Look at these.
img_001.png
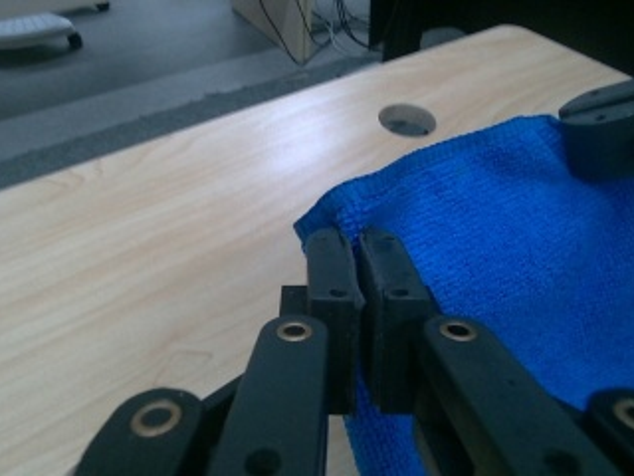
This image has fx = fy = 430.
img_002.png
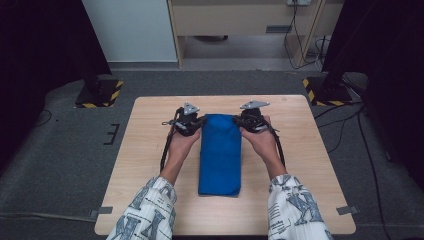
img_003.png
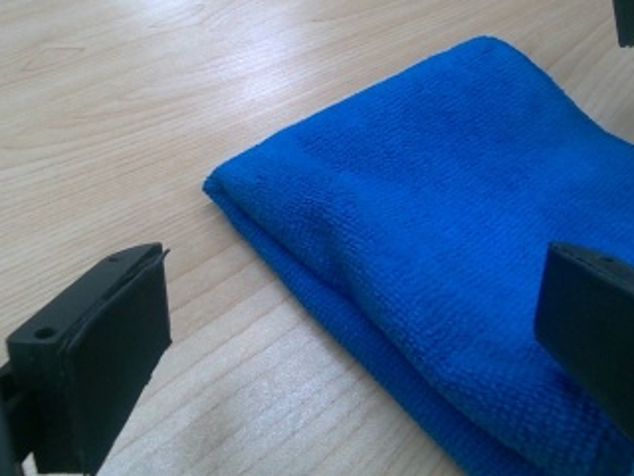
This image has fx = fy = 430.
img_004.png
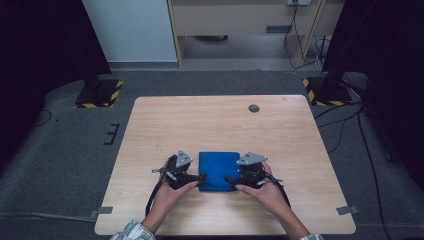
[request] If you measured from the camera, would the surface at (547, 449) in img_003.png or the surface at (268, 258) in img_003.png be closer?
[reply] The surface at (547, 449) in img_003.png.
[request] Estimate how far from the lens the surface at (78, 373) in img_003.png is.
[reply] 6.1 centimetres.
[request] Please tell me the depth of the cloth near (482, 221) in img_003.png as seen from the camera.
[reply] 15.2 centimetres.
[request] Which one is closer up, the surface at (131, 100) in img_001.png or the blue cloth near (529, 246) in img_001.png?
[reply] The blue cloth near (529, 246) in img_001.png.
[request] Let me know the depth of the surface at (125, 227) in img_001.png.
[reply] 27.4 centimetres.
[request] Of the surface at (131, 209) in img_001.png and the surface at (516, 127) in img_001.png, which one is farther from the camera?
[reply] The surface at (131, 209) in img_001.png.
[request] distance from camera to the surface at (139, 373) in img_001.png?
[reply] 21.2 centimetres.
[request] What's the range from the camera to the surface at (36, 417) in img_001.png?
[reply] 19.6 centimetres.
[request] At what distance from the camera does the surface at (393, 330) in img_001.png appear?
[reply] 7.6 centimetres.
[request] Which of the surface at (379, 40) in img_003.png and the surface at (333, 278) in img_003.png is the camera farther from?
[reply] The surface at (379, 40) in img_003.png.
